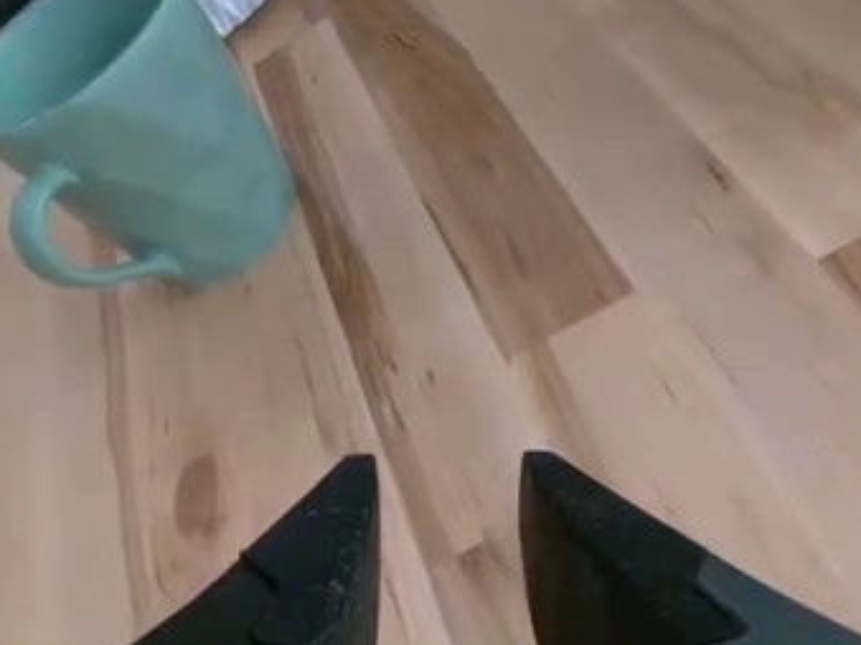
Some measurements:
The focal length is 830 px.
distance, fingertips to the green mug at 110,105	20 cm
